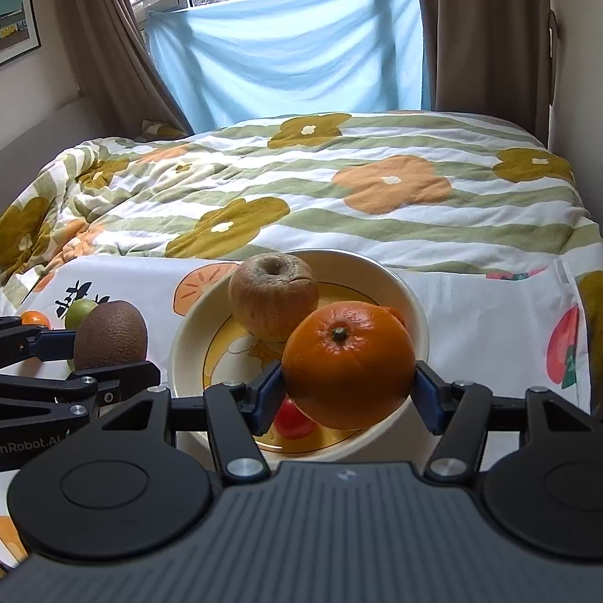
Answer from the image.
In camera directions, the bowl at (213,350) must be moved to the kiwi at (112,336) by 1.0 centimeters left, 2.9 centimeters up and 12.7 centimeters back.
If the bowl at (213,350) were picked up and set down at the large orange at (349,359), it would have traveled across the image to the right.
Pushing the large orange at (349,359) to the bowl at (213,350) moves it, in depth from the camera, farther
